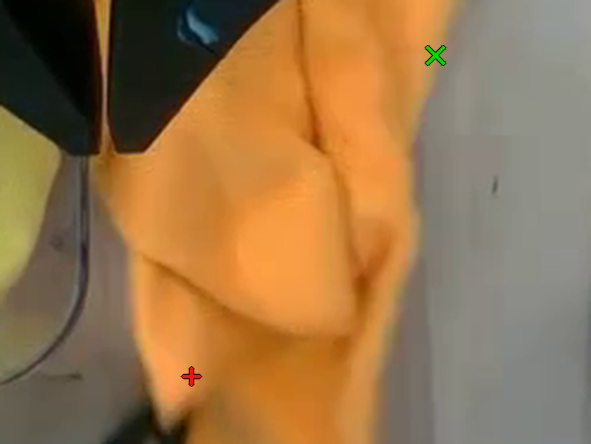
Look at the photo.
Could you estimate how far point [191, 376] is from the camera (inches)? 10.4
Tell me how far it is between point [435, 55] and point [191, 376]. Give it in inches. 5.4
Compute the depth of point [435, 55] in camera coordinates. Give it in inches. 10.9
